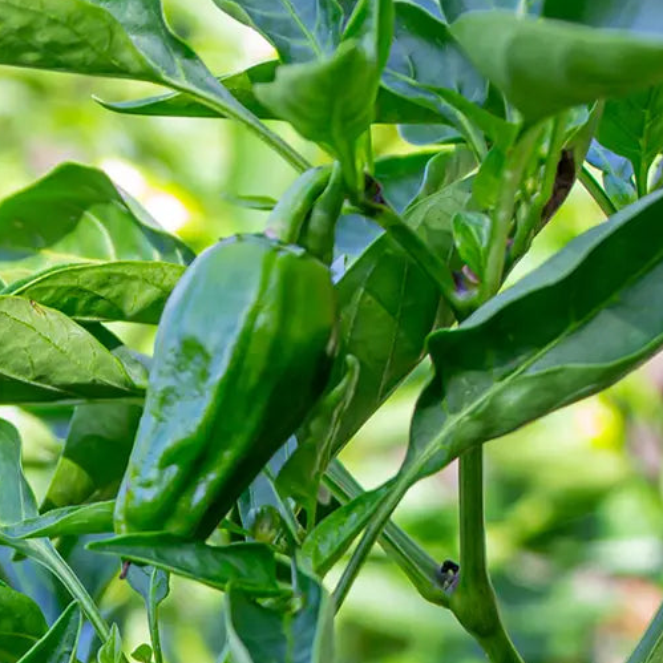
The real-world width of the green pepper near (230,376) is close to 3.5 cm.
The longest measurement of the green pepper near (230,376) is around 8.2 cm.
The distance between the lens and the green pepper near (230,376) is 52.6 cm.
